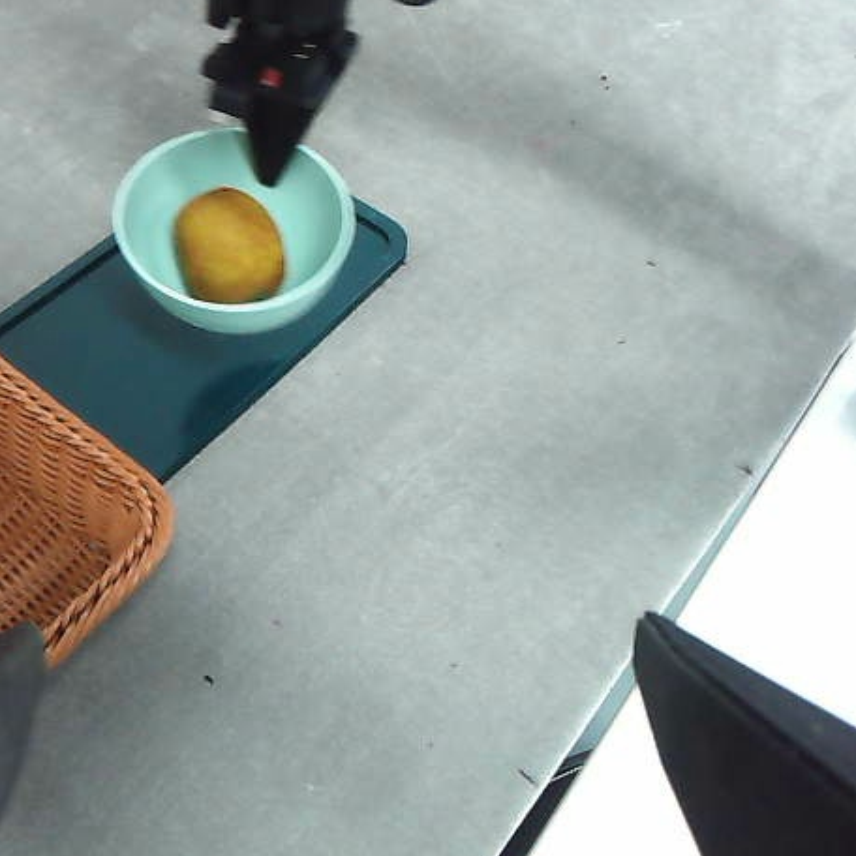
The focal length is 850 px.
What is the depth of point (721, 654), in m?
0.11
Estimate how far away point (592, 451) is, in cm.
49.6
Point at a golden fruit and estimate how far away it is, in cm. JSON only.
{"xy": [229, 243], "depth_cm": 49.8}
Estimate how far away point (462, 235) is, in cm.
59.1
